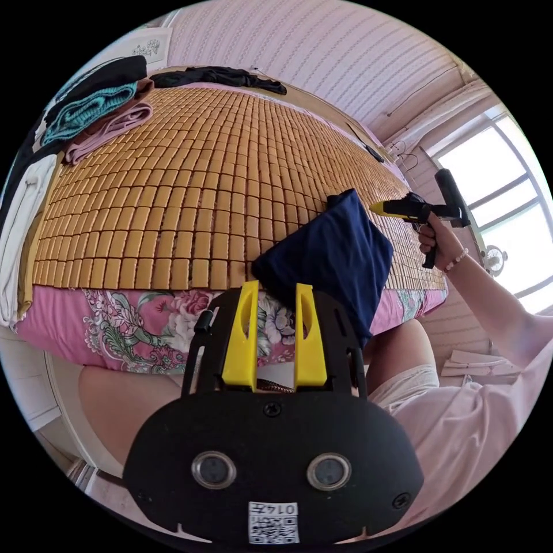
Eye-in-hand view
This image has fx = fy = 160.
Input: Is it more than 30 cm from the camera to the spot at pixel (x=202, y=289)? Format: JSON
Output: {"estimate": false}
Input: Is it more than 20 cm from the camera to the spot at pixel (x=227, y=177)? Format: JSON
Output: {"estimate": true}
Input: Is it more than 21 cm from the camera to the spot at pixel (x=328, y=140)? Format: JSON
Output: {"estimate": true}
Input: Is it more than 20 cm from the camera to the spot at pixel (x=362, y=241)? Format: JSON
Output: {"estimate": true}
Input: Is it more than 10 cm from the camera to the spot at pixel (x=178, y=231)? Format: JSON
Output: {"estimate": true}
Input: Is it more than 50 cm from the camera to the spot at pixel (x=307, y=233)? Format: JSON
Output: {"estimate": false}
